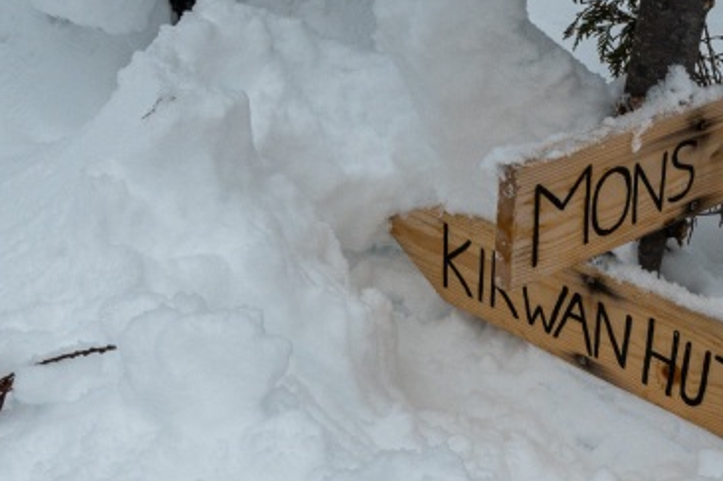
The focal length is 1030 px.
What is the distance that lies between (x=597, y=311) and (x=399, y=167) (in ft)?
2.41

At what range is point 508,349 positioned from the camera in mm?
3002

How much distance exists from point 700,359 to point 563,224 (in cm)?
56

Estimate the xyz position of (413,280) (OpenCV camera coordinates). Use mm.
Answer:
(158, 122, 3135)

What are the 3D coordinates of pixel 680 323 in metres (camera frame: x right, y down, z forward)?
(0.79, 0.21, 2.49)

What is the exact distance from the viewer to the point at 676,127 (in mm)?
2368

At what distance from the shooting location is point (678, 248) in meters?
3.59

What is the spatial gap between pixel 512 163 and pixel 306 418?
0.70 m

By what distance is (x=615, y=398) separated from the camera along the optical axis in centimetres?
283

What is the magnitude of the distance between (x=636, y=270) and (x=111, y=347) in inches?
51.5

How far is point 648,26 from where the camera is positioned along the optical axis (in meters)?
2.84

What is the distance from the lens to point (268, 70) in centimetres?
317

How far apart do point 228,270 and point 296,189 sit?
1.43ft

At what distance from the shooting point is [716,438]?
8.72ft

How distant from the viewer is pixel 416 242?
2.93 m

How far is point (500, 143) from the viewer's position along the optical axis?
3.11 meters

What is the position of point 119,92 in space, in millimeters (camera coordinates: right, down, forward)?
(-677, -417, 3029)
